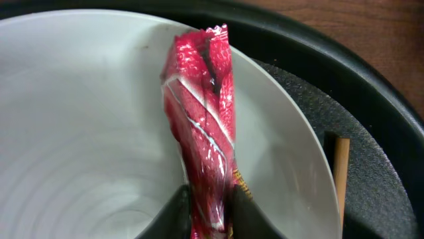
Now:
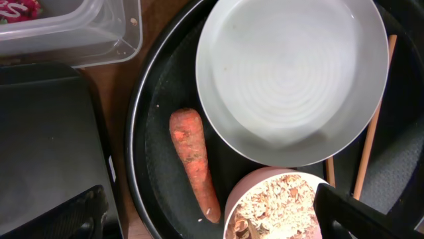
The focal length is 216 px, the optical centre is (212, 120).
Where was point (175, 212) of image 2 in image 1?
out of view
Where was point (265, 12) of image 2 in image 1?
[39, 117]
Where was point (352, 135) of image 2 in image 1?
out of view
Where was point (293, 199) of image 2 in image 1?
out of view
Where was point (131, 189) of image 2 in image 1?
out of view
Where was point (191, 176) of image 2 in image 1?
out of view
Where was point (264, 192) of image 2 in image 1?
out of view
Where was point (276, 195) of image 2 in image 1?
out of view
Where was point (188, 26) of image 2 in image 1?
out of view
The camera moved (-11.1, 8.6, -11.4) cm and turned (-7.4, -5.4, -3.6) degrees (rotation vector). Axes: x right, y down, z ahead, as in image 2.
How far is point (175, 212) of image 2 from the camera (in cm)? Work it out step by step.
Same point in image 1: out of view, so can't triangulate
Depth ~ 23.2 cm
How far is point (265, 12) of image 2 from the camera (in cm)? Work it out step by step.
Same point in image 1: (39, 117)
Lens distortion: small
Without the rotation = (39, 117) rotated by (7.4, 5.4, 3.6) degrees = (70, 80)
Shift in x = 70 - 265 = -195 px
Pixels from centre = 70 - 212 = -142 px
Depth = (focal length * move right - pixels from centre * move ahead) / shift = (216 * (-11.1) - (-142) * (-11.4)) / (-195) = (-2397.6 - 1618.8) / (-195) = -4016.4 / (-195) = 20.6 cm
